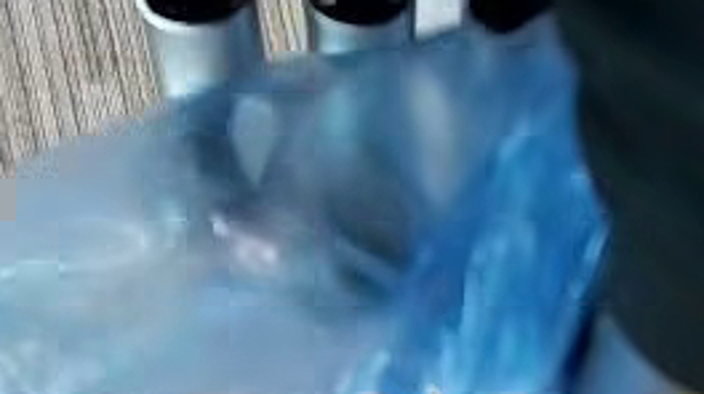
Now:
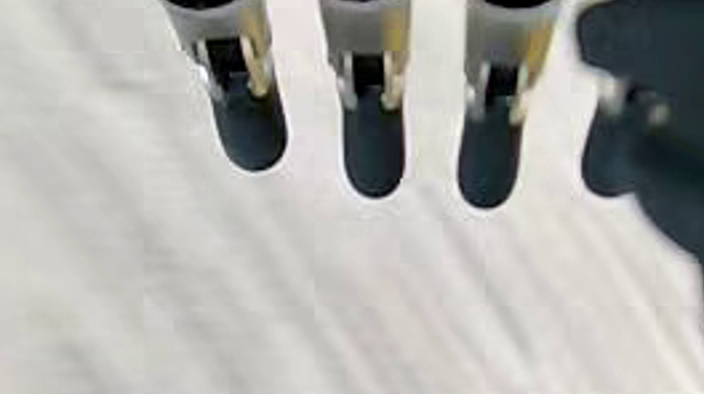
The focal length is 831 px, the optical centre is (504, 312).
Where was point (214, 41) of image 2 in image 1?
on the gripper
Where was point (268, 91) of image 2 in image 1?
on the gripper
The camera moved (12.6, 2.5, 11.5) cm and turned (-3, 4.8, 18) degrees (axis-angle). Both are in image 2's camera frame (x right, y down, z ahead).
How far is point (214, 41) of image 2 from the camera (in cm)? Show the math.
Match in image 1: it moves with the camera, so can't triangulate
Depth ≈ 14.9 cm
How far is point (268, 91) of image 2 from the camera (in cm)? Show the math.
Match in image 1: it moves with the camera, so can't triangulate
Depth ≈ 16.9 cm
